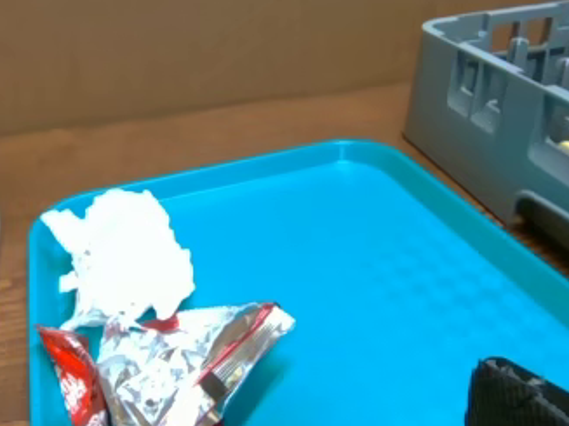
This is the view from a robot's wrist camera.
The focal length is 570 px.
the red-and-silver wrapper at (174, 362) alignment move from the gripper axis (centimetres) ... left by 1.3 / down by 13.0
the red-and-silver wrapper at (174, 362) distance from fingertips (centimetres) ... 19.1
